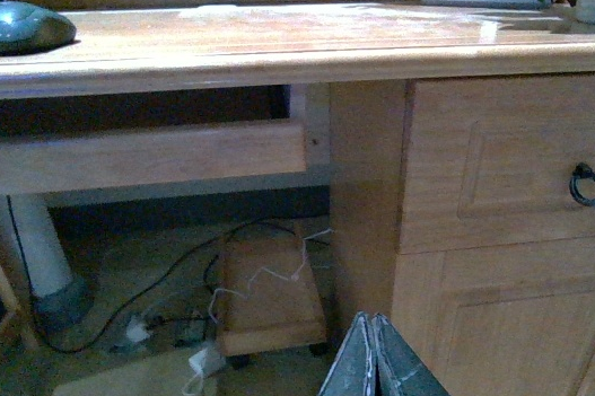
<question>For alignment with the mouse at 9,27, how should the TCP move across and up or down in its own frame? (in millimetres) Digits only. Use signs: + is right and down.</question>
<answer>[-273, -30]</answer>
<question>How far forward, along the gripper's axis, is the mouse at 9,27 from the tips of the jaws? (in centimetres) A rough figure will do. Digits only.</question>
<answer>32</answer>
